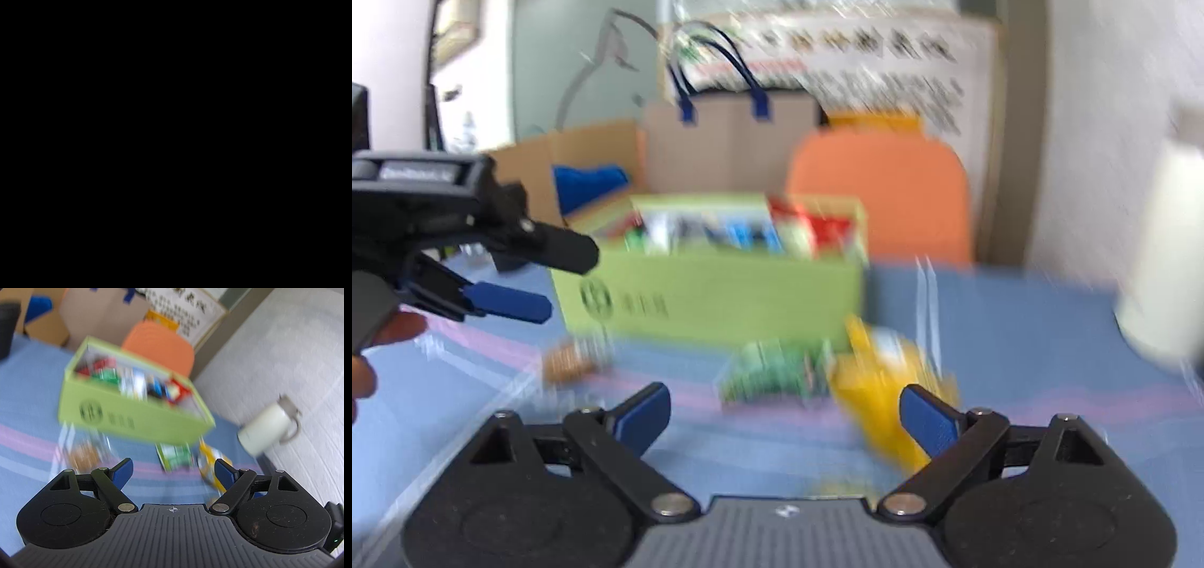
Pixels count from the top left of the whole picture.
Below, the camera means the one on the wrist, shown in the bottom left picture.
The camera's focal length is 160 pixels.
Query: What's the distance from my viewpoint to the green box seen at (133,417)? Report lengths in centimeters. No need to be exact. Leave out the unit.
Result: 25
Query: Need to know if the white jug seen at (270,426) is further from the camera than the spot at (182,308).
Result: No
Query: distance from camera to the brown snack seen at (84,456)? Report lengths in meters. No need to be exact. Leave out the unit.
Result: 0.18
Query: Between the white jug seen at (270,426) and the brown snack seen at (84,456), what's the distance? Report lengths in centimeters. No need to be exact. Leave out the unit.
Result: 58
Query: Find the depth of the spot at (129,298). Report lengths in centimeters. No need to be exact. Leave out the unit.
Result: 55
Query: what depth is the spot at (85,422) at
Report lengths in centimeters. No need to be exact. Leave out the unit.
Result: 22
